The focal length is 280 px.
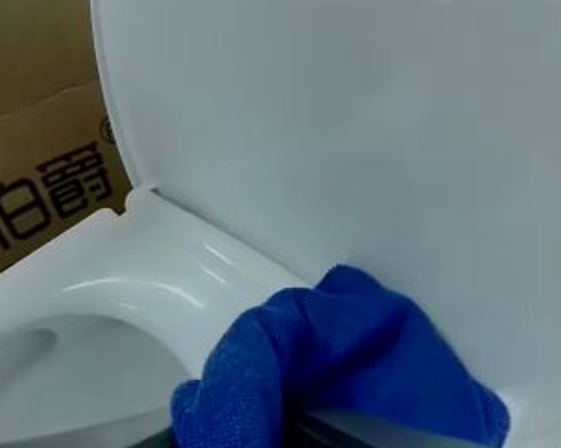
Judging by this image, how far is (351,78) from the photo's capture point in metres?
0.091

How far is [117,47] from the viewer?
0.177 meters

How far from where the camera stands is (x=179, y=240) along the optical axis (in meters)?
0.187

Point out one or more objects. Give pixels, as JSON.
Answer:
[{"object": "bunched blue cloth", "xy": [298, 389]}]

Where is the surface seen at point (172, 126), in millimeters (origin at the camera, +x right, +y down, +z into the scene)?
(-71, -68, 177)

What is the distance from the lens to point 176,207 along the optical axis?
21.2cm

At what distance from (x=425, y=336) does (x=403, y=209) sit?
60mm

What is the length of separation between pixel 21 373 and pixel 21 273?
0.355ft

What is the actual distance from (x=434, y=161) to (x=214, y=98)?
0.359ft

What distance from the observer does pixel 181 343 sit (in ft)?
0.451

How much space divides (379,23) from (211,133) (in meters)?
0.105

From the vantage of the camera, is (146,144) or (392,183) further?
(146,144)

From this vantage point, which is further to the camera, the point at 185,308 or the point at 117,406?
the point at 117,406

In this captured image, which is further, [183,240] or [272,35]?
[183,240]

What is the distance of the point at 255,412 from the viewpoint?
0.221 feet

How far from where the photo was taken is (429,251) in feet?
0.316

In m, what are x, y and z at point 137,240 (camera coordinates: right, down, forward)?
(-0.109, 0.011, 0.196)

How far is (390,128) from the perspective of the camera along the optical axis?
0.293 feet
